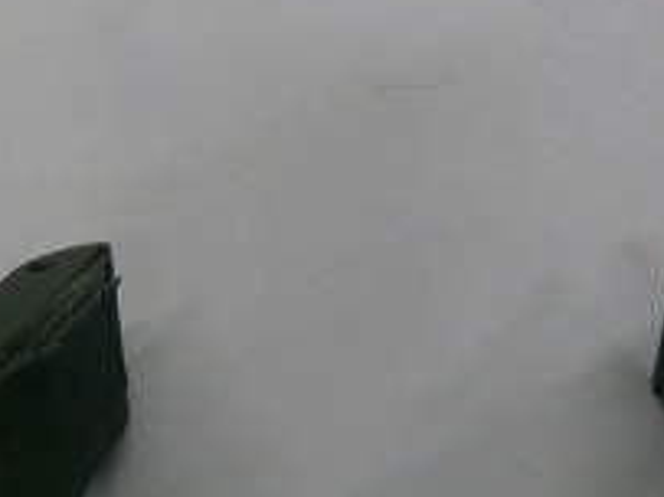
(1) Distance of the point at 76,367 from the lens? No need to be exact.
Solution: approximately 0.08 m
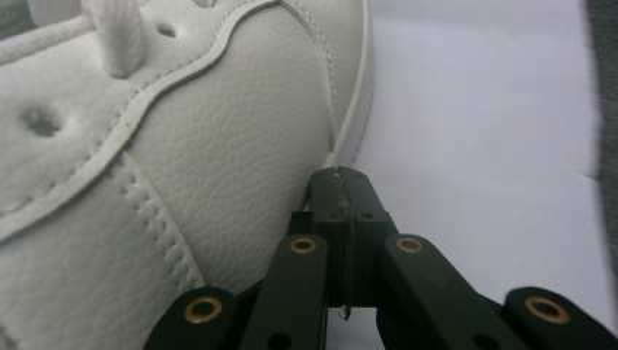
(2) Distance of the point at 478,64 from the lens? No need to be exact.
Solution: approximately 0.15 m
